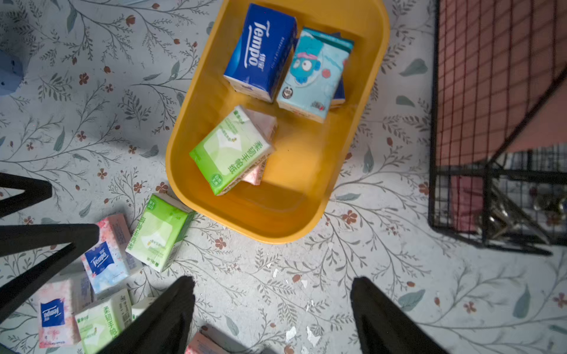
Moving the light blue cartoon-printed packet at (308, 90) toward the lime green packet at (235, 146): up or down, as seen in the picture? down
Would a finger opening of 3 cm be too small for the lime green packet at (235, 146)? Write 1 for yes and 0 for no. 1
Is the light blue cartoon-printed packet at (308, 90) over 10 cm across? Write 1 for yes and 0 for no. 0
